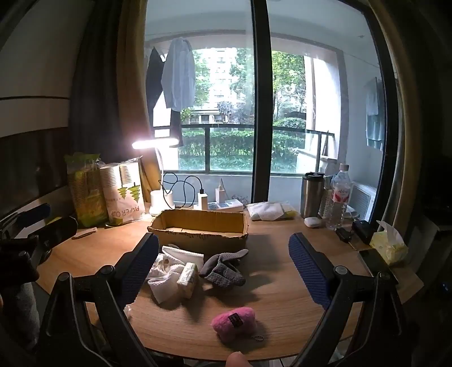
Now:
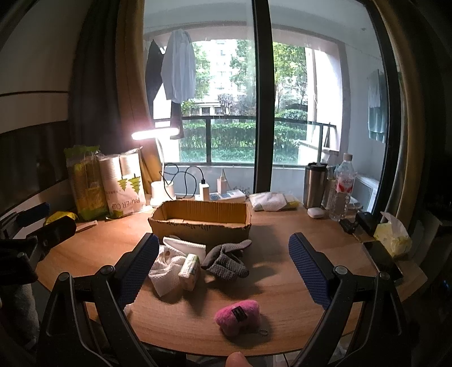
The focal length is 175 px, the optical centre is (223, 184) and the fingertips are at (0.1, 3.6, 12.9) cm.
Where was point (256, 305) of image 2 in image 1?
[251, 312]
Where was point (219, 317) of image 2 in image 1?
[216, 323]
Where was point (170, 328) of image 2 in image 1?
[168, 333]
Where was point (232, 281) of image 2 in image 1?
[229, 289]
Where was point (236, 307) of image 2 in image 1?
[233, 314]
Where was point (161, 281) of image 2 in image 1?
[160, 288]
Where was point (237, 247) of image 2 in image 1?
[234, 256]
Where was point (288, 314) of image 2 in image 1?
[283, 321]
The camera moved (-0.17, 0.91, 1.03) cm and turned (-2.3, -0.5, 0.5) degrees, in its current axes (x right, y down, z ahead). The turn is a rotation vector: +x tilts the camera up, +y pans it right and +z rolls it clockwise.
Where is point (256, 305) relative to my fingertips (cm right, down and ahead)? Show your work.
In image 1: (251, 312)
Lens distortion: too large to triangulate
Depth by eye: about 23.0 cm
Right of the camera: about 5.3 cm
Down from the camera: about 19.6 cm
Offset = (right, down, depth) - fingertips = (5.3, 19.6, 23.0) - (0.1, 3.6, 12.9) = (5.2, 16.0, 10.1) cm
Would the fingertips close on that exact spot? no
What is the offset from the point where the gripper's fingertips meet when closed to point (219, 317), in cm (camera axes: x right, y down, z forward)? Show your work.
In image 1: (216, 323)
Lens distortion: too large to triangulate
Depth by eye: about 21.2 cm
Right of the camera: about -0.6 cm
Down from the camera: about 20.7 cm
Offset = (right, down, depth) - fingertips = (-0.6, 20.7, 21.2) - (0.1, 3.6, 12.9) = (-0.7, 17.1, 8.3) cm
Would the fingertips close on that exact spot? no
